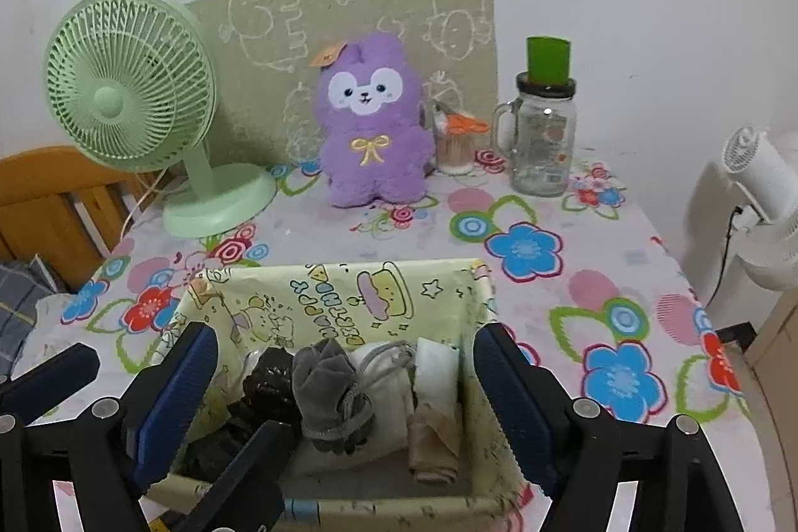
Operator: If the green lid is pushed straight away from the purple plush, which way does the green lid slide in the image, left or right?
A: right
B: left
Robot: A
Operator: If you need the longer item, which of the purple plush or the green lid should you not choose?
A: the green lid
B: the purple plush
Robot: A
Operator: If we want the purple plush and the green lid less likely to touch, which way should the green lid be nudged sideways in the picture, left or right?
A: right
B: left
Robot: A
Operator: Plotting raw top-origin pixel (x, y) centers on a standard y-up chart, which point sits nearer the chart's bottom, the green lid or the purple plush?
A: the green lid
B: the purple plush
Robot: A
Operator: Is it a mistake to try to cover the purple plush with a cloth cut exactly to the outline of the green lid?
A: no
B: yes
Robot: B
